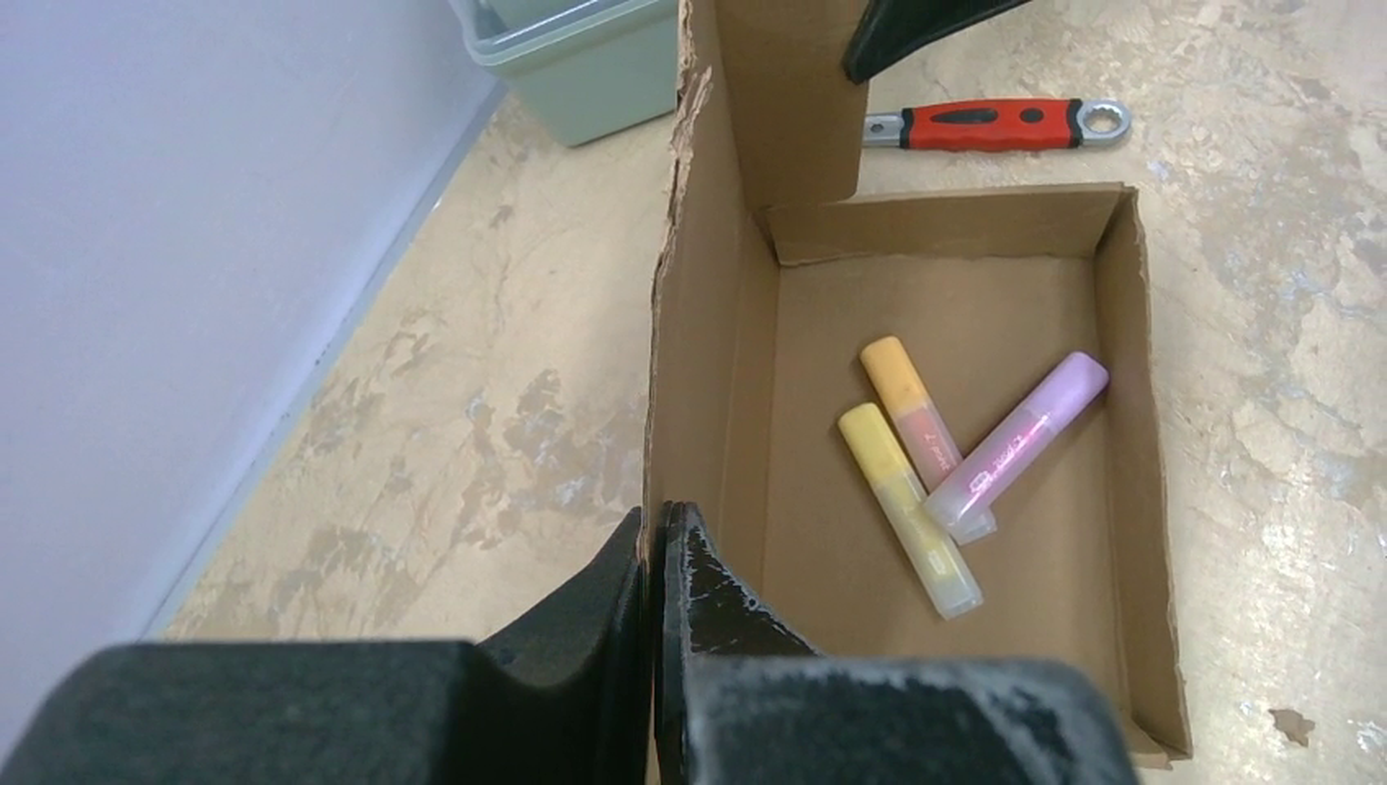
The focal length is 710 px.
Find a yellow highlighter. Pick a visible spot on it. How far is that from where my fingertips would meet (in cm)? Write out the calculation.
Where the fingertips would meet: pixel (666, 514), depth: about 14.8 cm
Yellow highlighter: pixel (956, 596), depth: about 34.4 cm
Ahead = object depth - fingertip depth = 34.4 - 14.8 = 19.6 cm
Right of the fingertips: about 13.2 cm
Down from the fingertips: about 7.3 cm
Total distance = sqrt(ahead^2 + right^2 + down^2) = sqrt(19.6^2 + 13.2^2 + 7.3^2) = 24.7 cm
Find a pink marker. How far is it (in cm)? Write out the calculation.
Location: (1018, 440)
Edge pixels: (944, 526), (1102, 368)
Apparent size = sqrt((1102 - 944)^2 + (526 - 368)^2) = 223 px
Physical size: about 11.3 cm
Depth = focal length * physical size / apparent size = 710 * 11.3 / 223 = 36.0 cm
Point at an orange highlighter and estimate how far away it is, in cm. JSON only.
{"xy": [926, 440], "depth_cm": 36.6}
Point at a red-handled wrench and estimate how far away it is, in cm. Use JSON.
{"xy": [1013, 123], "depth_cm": 44.2}
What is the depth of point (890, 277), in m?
0.416
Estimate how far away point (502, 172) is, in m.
0.570
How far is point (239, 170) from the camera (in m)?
0.478
